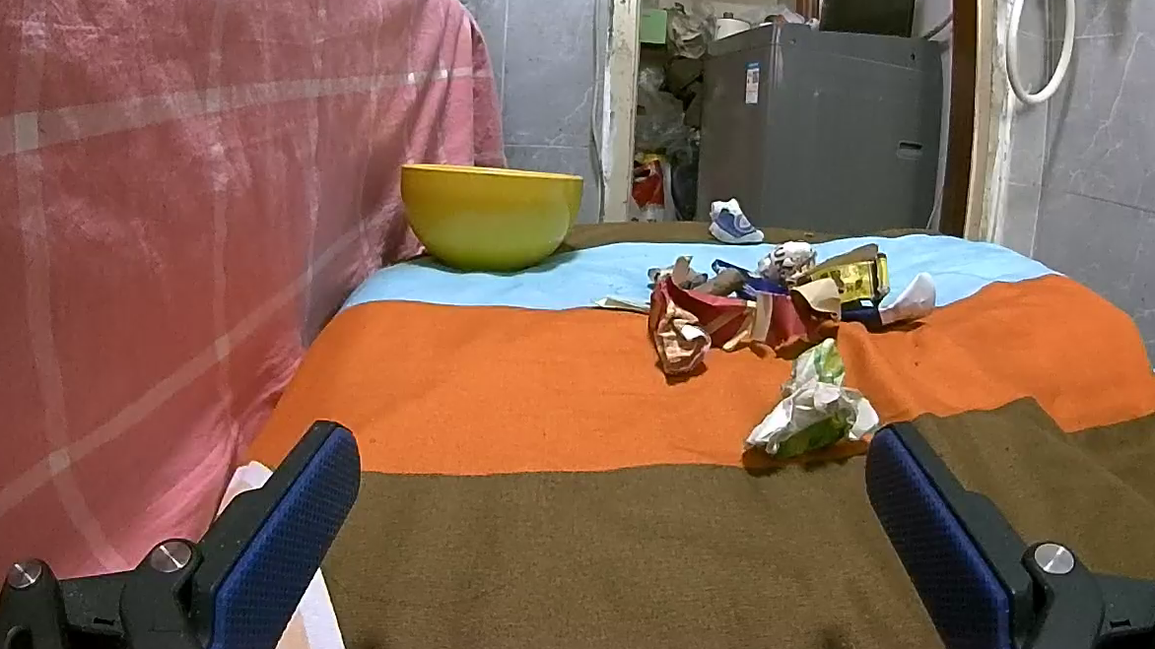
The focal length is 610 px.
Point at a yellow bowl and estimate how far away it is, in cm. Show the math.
Pixel: (480, 218)
Endpoints: (407, 214), (572, 224)
Size in the image = √((572 - 407)² + (224 - 214)²) = 165 px
Physical size ≈ 11.6 cm
Depth = focal length × physical size / size in the image = 610 × 11.6 / 165 = 42.9 cm
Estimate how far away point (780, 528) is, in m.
0.16
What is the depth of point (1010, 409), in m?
0.20
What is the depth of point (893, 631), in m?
0.12
